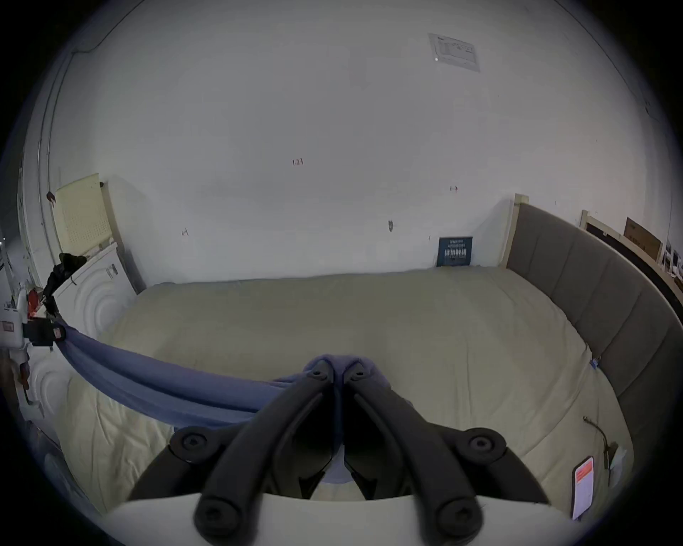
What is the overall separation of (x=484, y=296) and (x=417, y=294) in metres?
0.25

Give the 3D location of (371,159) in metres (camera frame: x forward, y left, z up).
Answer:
(0.661, -0.109, 0.417)

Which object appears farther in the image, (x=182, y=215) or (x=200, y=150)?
(x=182, y=215)

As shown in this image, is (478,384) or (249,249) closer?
(478,384)

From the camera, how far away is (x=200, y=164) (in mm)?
649

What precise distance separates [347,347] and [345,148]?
65.9 centimetres

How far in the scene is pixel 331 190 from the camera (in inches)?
28.38

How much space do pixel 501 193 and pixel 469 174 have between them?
7.87 inches

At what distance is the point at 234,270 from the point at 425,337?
0.87 metres

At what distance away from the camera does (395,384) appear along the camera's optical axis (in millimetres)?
385

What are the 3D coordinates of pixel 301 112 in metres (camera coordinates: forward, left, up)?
(0.572, 0.144, 0.582)

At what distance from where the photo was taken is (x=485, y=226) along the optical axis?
759 millimetres

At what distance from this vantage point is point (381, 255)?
0.85 metres

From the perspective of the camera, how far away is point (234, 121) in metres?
0.57

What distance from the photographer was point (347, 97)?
21.36 inches

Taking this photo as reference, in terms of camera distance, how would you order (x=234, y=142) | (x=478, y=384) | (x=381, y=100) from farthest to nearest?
(x=234, y=142), (x=381, y=100), (x=478, y=384)

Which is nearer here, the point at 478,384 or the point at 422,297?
the point at 478,384

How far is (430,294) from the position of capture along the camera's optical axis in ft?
2.16

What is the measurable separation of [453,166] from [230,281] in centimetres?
111.3

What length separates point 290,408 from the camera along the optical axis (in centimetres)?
6.3

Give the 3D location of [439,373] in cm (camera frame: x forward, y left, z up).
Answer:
(38.9, -22.1, -22.5)

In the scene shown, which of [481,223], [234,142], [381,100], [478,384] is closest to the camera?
[478,384]

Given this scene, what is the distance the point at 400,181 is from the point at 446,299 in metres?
0.46
